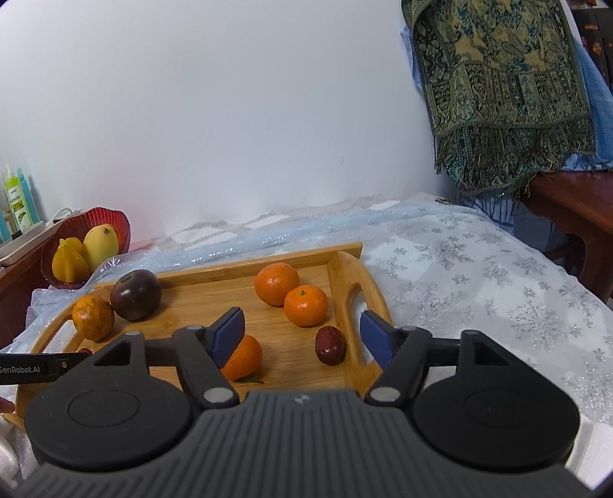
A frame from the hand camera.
The distance between the camera and the small orange at (241, 358) comes out to 18.2 centimeters.
Of the two, the surface at (304, 170) and the surface at (409, 285), the one nearest the camera is the surface at (409, 285).
Of the pair the surface at (399, 389) and the surface at (478, 53), the one farther out is the surface at (478, 53).
From the lens, the surface at (412, 31) is about 46.9 centimeters away.
The estimated depth of the surface at (484, 305) from the camera is 22.5 centimeters.
